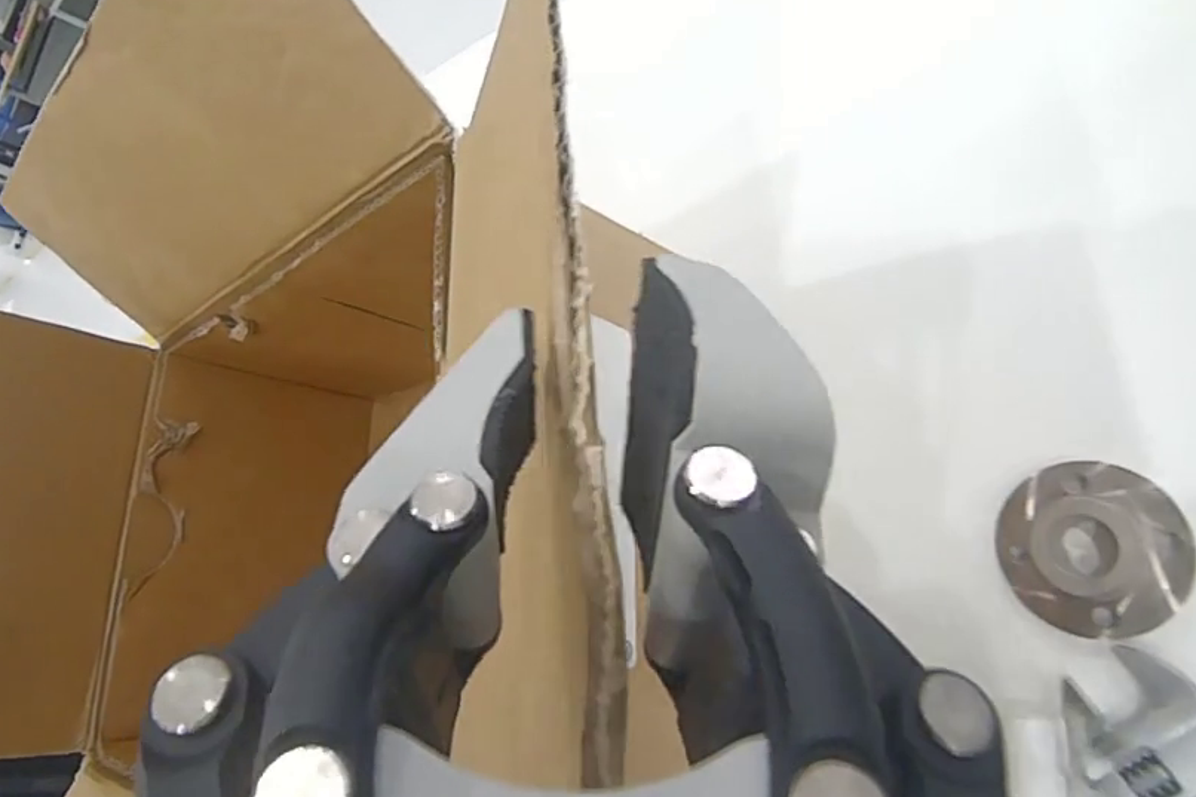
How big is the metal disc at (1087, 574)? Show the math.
Physical size ~ 5.6 cm
Endpoints: (1068, 634), (1123, 468)
Size in pixels = sqrt((1123 - 1068)**2 + (634 - 468)**2) = 175 px
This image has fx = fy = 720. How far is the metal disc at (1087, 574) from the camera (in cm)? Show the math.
Distance = focal length * physical size / size in pixels = 720 * 5.6 / 175 = 23.0 cm
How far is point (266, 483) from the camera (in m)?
0.433
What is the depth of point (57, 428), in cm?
37.4
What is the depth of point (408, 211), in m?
0.290
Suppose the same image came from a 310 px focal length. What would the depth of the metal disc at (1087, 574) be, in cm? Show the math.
Distance = focal length * physical size / size in pixels = 310 * 5.6 / 175 = 9.9 cm
